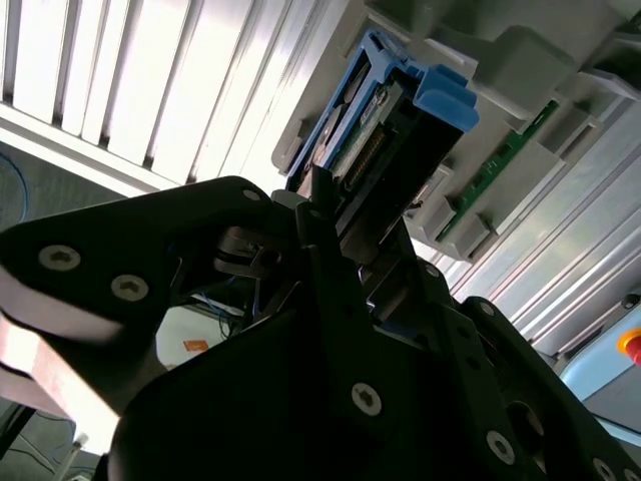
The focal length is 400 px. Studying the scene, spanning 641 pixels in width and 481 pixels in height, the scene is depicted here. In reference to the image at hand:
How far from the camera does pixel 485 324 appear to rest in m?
0.12

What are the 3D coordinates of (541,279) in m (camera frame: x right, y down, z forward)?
(0.220, 0.040, 0.389)

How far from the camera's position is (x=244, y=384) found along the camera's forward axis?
67mm

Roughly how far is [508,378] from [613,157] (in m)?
0.31

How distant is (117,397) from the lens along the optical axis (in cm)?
6.3

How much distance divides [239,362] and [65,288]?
0.102ft

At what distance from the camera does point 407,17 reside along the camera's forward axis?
0.27m

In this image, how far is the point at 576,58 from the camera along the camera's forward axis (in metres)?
0.28

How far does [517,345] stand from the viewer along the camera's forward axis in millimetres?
108

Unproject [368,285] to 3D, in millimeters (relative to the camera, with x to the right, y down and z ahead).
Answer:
(17, 16, 138)

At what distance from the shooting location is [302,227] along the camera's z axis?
0.351 feet

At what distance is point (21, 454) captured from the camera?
2.02 m

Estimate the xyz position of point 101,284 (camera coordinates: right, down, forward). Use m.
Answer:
(-0.037, 0.008, 0.067)

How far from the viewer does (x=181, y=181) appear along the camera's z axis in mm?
356

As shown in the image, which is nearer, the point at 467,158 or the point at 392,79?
the point at 392,79

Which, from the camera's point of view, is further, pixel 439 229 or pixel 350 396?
pixel 439 229

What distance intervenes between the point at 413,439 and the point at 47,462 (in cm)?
269.4

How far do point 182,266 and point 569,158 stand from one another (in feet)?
0.99

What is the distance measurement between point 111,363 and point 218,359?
18 mm

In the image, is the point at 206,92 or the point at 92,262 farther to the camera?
the point at 206,92

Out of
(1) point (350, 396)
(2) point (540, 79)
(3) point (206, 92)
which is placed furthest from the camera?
(3) point (206, 92)

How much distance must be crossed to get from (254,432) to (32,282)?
0.138ft

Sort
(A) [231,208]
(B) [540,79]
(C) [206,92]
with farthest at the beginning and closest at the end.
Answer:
(C) [206,92] > (B) [540,79] > (A) [231,208]
